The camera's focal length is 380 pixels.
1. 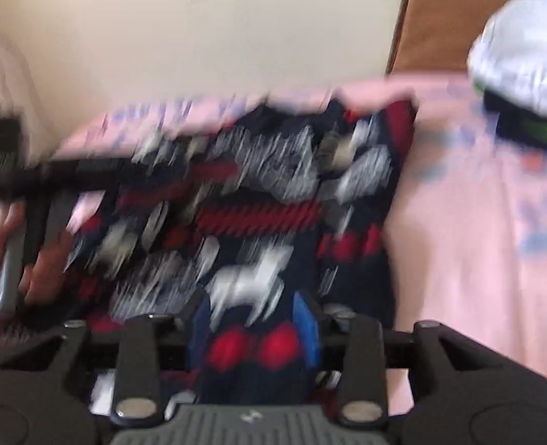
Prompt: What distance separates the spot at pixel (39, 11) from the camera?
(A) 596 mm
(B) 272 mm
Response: (A)

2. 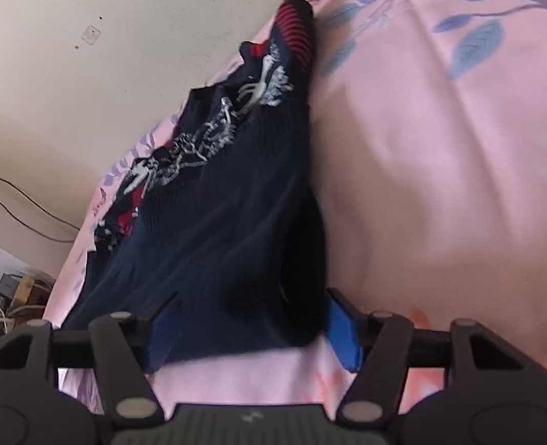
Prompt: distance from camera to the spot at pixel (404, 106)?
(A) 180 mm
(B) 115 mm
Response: (A)

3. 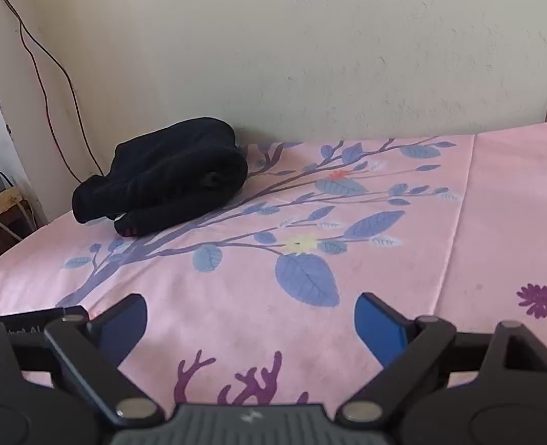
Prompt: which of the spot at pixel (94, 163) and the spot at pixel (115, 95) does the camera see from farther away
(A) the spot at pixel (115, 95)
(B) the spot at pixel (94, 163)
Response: (B)

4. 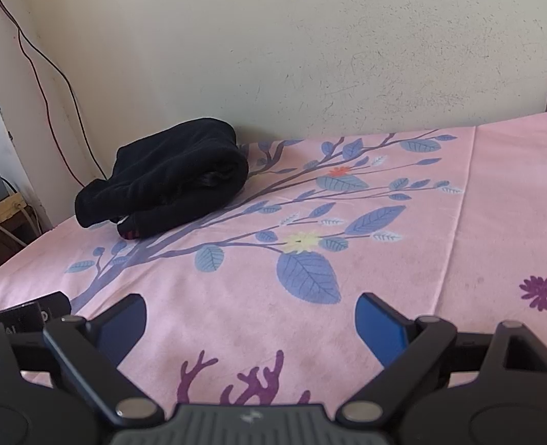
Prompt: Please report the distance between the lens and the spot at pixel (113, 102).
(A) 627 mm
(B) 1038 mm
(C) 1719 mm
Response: (A)

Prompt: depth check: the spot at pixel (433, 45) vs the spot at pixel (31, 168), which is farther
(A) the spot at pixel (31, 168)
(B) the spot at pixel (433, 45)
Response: (A)

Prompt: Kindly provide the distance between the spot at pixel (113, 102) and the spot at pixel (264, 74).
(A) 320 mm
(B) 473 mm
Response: (A)

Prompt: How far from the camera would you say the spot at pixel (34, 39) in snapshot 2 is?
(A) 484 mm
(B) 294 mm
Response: (A)

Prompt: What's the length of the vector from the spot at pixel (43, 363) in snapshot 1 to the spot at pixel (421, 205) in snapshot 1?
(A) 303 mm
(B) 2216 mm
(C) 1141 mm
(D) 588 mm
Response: (A)

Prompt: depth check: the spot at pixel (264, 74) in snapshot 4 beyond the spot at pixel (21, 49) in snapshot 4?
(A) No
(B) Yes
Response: (A)

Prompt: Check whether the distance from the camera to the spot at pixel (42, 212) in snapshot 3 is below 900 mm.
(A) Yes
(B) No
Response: (A)

